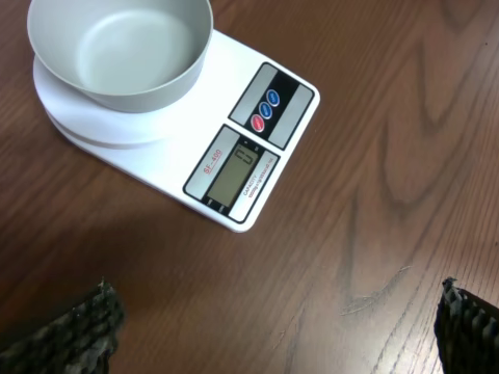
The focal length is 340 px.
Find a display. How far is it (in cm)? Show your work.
Position in the image: (222, 192)
Opposite edges: (217, 201), (248, 149)
Size in pixels = sqrt((248 - 217)**2 + (201 - 149)**2) = 61 px
Physical size ~ 5.1 cm
Distance = focal length * physical size / size in pixels = 340 * 5.1 / 61 = 28.4 cm
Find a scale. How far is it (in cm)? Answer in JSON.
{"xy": [207, 149], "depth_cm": 27.7}
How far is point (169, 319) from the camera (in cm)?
25.7
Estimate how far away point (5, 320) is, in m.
0.24
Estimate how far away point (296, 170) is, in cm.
30.6
